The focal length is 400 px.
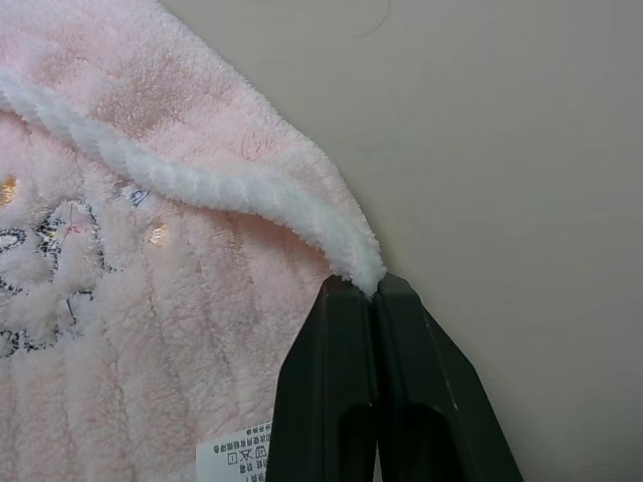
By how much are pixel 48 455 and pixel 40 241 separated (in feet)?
0.169

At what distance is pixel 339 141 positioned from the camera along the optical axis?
0.125m

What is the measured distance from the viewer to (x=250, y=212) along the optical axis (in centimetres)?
9.5

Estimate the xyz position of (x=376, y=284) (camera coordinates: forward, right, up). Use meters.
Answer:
(0.081, 0.012, -0.009)

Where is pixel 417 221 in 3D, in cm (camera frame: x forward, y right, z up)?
(11.2, 2.8, 0.6)

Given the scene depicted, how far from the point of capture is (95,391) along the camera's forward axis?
9.1 centimetres

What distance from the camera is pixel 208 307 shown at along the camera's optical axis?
91mm

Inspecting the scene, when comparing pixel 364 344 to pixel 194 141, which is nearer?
pixel 364 344

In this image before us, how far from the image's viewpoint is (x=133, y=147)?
10.8 cm

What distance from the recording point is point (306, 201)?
0.092m

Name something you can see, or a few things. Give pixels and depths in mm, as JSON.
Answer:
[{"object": "small printed tag", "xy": [236, 452], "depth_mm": 81}]

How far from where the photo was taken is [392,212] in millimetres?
114

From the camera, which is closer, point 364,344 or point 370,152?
point 364,344

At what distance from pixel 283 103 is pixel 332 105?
0.053 ft

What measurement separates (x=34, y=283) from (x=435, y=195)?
110 mm

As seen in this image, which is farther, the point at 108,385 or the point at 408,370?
the point at 108,385

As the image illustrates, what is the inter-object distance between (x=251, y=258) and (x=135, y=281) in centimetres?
2.8

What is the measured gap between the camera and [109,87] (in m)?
0.116
